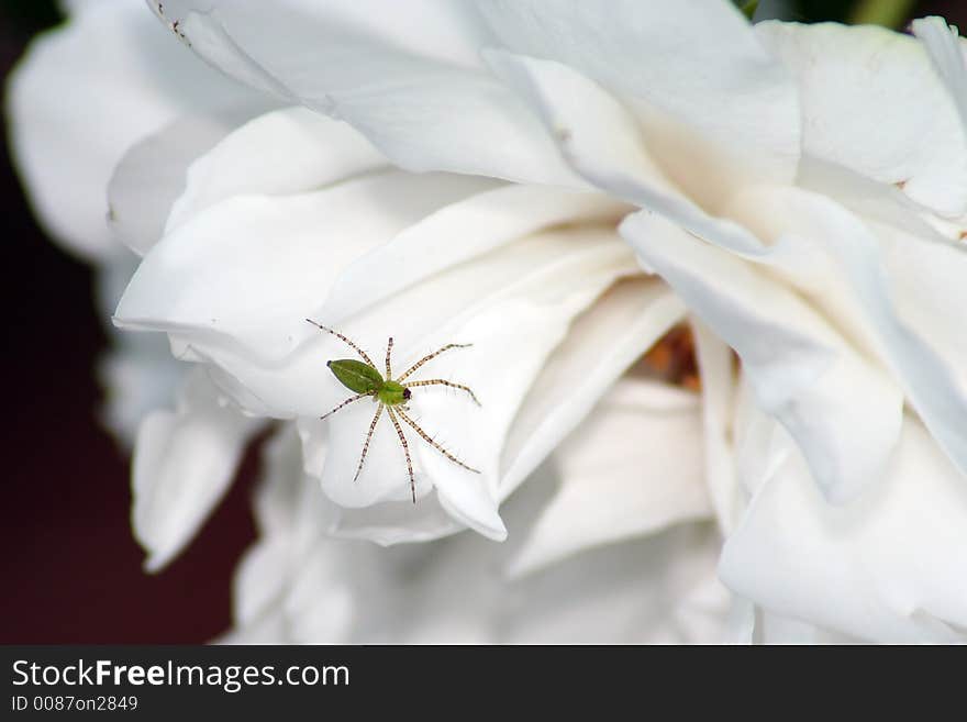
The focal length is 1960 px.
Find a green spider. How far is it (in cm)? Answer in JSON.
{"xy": [389, 396], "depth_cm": 17.6}
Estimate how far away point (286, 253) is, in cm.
17.4
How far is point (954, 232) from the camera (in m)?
0.157
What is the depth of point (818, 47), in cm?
15.4
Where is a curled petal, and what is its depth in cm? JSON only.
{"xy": [185, 468], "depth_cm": 20.2}
